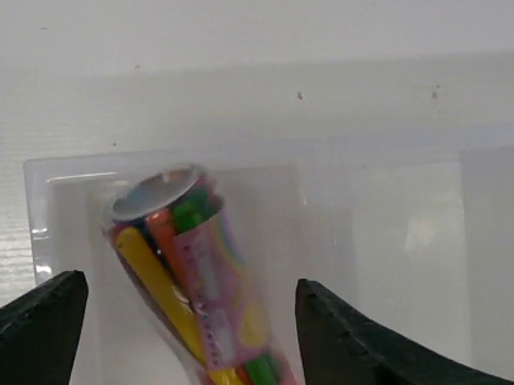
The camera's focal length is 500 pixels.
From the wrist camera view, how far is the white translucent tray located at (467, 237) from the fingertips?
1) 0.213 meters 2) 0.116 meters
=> 1
